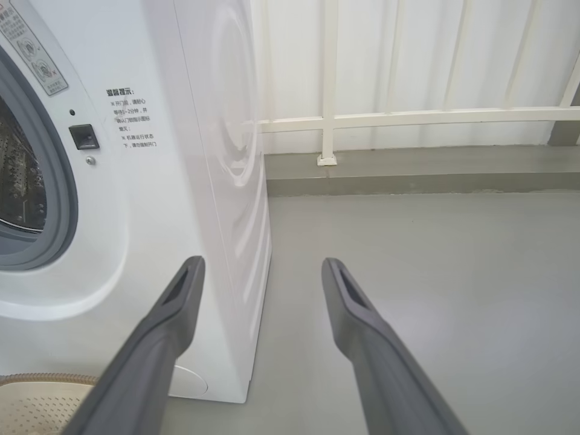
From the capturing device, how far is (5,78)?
0.695 ft

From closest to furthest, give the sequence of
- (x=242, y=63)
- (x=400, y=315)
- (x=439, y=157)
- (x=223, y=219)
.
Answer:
(x=223, y=219) → (x=242, y=63) → (x=400, y=315) → (x=439, y=157)

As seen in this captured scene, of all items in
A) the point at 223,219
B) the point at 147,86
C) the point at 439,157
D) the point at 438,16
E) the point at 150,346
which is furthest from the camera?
the point at 439,157

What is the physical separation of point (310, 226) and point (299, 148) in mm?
372

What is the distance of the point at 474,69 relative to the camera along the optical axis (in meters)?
0.954

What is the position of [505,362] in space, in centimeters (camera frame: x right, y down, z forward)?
(35.9, 24.2, 52.0)

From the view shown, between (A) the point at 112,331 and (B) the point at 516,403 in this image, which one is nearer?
(A) the point at 112,331

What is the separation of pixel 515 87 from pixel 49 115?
47.16 inches

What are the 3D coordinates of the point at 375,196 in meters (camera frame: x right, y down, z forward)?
(0.280, -0.067, 1.004)

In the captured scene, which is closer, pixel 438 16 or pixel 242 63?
pixel 242 63

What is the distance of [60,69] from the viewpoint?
0.209 metres

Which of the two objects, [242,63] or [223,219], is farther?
[242,63]

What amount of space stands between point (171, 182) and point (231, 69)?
0.666 ft

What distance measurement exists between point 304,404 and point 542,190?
0.983 m

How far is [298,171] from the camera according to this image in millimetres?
1029

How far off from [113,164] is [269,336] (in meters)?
0.451

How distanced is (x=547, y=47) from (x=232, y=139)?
107.2 cm

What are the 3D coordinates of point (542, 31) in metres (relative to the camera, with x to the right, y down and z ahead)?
(0.733, -0.540, 0.893)

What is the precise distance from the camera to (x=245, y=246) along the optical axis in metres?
0.453

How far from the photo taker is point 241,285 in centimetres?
42.9

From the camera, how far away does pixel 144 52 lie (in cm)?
18.8

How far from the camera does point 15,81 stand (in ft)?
0.704

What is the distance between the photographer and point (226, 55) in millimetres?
345
